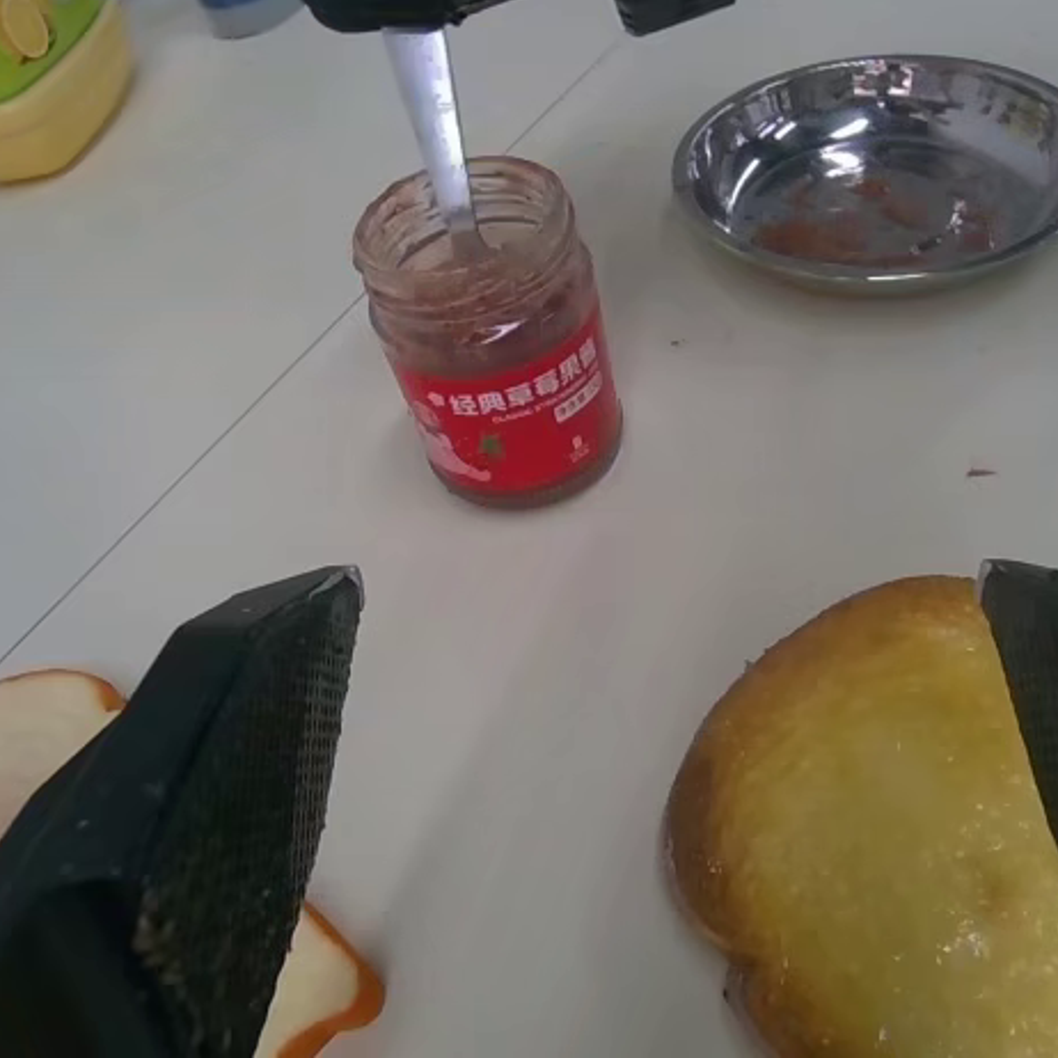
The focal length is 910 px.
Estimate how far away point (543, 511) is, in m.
0.252
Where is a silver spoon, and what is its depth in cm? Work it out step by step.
Location: (433, 143)
Edge pixels: (412, 31), (468, 255)
Apparent span = √((468 − 412)² + (255 − 31)²) = 231 px
True span ≈ 5.2 cm
Depth = focal length × true span / apparent span = 910 × 5.2 / 231 = 20.5 cm
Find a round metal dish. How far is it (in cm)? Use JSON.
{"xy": [896, 152], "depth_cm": 33.2}
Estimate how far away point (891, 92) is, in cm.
33.7
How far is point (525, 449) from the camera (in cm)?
23.2
